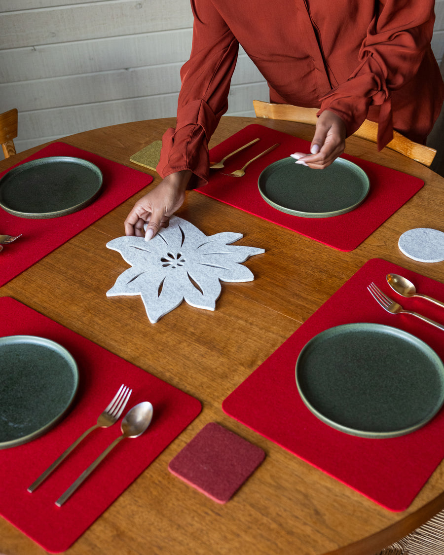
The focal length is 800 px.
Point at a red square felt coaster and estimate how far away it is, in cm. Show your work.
Position in the image: (217, 462)
Edges: (168, 469), (265, 456)
Size in pixels = sqrt((265 - 168)**2 + (469 - 456)**2) = 98 px
Actual size ~ 12.9 cm
Distance = focal length * actual size / size in pixels = 800 * 12.9 / 98 = 105.3 cm
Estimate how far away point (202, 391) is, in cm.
114.2
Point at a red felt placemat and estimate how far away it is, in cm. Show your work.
Position in the image: (314, 229)
Edges: (211, 160), (394, 212)
Size in pixels = sqrt((394 - 211)**2 + (212 - 160)**2) = 190 px
Actual size ~ 36.0 cm
Distance = focal length * actual size / size in pixels = 800 * 36.0 / 190 = 151.6 cm
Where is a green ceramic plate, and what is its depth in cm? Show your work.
Position in the image: (314, 188)
Edges: (259, 187), (369, 189)
Size in pixels = sqrt((369 - 259)**2 + (189 - 187)**2) = 110 px
Actual size ~ 20.9 cm
Distance = focal length * actual size / size in pixels = 800 * 20.9 / 110 = 152.0 cm
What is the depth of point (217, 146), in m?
1.690
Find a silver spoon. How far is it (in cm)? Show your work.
Position in the image: (128, 429)
Edges: (56, 505), (151, 404)
Size in pixels = sqrt((151 - 56)**2 + (505 - 404)**2) = 139 px
Actual size ~ 18.9 cm
Distance = focal length * actual size / size in pixels = 800 * 18.9 / 139 = 108.8 cm
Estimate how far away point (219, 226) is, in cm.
144.7
